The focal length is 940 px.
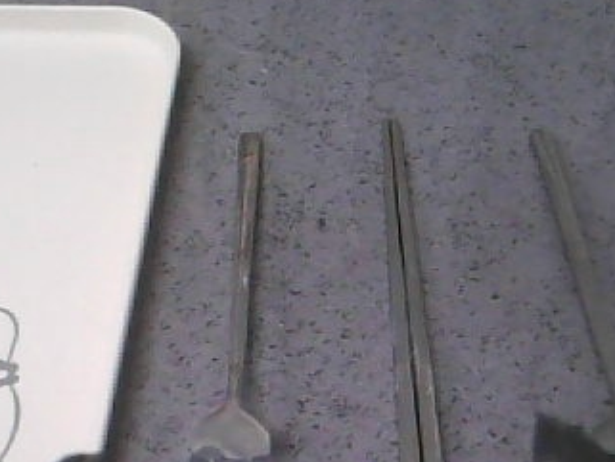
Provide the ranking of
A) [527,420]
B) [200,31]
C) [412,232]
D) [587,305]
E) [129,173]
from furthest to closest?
[200,31]
[129,173]
[412,232]
[587,305]
[527,420]

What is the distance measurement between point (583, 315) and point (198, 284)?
13.4 centimetres

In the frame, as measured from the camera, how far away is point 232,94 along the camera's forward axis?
404 millimetres

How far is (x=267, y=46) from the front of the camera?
16.74 inches

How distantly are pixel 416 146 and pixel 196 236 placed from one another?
9.7cm

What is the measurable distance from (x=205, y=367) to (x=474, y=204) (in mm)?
121

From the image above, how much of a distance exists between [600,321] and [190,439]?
142 mm

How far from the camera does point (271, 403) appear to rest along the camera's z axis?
302 millimetres

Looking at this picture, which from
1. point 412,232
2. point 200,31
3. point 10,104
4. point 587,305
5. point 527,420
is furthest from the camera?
point 200,31

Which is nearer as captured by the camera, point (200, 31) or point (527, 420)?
point (527, 420)

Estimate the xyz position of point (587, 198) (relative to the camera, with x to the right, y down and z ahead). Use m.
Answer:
(0.106, -0.012, 0.358)

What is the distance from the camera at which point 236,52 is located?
1.387 ft

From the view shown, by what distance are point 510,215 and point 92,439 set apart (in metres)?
0.171

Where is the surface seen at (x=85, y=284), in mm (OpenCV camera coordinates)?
(-79, 19, 335)

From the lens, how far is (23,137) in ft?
1.270

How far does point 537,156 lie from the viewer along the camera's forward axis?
0.372 m

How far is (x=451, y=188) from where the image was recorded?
0.363 m

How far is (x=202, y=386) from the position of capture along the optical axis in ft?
1.009

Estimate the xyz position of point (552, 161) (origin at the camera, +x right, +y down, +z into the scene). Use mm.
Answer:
(95, -27, 368)

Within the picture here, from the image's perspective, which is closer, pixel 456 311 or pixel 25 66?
pixel 456 311

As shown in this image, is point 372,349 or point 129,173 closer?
point 372,349

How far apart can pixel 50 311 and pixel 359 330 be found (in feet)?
0.352

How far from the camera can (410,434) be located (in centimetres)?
29.1
